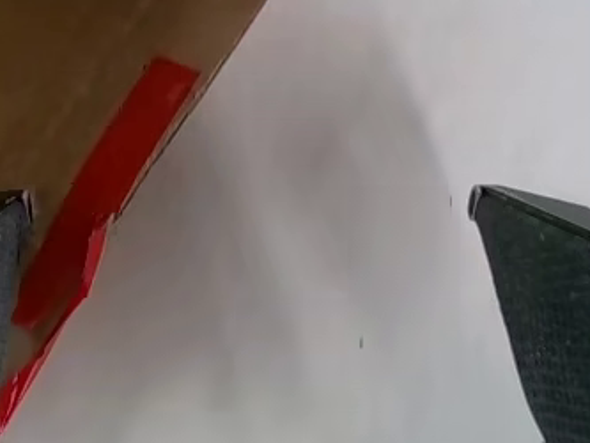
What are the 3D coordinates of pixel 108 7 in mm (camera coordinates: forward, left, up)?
(116, 32, 37)

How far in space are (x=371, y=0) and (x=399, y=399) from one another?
0.253 feet

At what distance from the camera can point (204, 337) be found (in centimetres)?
12.3

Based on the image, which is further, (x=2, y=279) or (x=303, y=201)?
(x=303, y=201)

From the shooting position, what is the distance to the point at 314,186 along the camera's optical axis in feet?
0.434

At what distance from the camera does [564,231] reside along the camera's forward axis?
8.3 centimetres

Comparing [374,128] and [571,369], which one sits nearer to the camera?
[571,369]

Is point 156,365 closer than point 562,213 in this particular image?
No

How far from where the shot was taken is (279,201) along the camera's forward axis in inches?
5.14

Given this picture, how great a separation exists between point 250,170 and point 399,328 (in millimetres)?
39

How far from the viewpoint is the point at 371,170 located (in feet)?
0.440

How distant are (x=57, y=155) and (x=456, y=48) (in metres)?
0.080

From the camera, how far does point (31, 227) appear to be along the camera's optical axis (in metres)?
0.100

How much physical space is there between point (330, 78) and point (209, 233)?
0.039 m

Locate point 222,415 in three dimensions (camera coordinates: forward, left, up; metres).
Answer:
(0.121, 0.013, -0.033)

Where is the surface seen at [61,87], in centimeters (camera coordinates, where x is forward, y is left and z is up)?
(11.3, 3.9, 2.2)

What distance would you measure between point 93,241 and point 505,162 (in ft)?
0.254

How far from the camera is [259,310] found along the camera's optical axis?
126 millimetres

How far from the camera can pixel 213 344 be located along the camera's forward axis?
0.123 metres

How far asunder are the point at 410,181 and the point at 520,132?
2.3cm

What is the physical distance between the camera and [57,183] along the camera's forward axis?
10.6 centimetres
